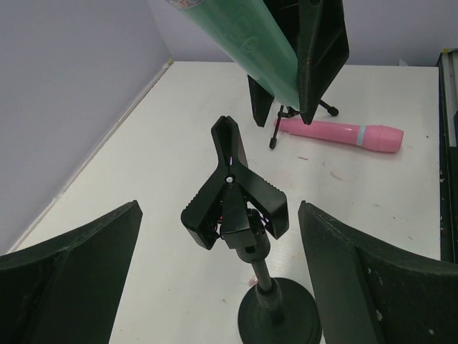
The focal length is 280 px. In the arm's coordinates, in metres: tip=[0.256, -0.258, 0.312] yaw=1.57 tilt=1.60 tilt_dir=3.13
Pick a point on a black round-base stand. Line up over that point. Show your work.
Black round-base stand: at (295, 324)
Where the gripper would land: (218, 210)
Gap right in the image ≈ 0.022 m
Gap up in the image ≈ 0.009 m (measured parallel to the ground, though from here the point appears below the landing spot)
Image right, in the arm's axes = (cos(yaw), sin(yaw)) = (cos(1.57), sin(1.57)) = (0.001, 1.000)
Image up, in the arm's axes = (-sin(yaw), cos(yaw)) = (-1.000, 0.001)
Move = gap right · image right + gap up · image up = 0.022 · (0.001, 1.000) + 0.009 · (-1.000, 0.001) = (-0.009, 0.022) m
Target = tip + move = (0.256, -0.258) + (-0.009, 0.022) = (0.247, -0.236) m
Distance to move = √((-0.009)² + 0.022²) = 0.024 m
Lined up already (within 0.02 m)? 0.024 ≥ 0.02, so no
